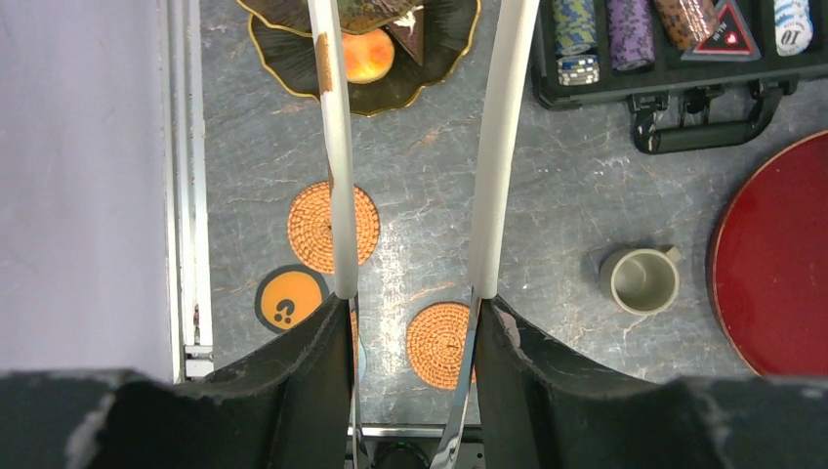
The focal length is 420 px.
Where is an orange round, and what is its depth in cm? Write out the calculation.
Position in the image: (435, 336)
Endpoints: (427, 383), (441, 303)
Apparent size = √((441 − 427)² + (383 − 303)²) = 81 px
Real size ≈ 9.3 cm
Depth = focal length × real size / apparent size = 420 × 9.3 / 81 = 48.2 cm
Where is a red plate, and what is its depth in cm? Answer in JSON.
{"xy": [768, 253], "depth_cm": 45.7}
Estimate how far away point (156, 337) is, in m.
0.530
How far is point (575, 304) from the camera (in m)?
0.475
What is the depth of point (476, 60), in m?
0.471
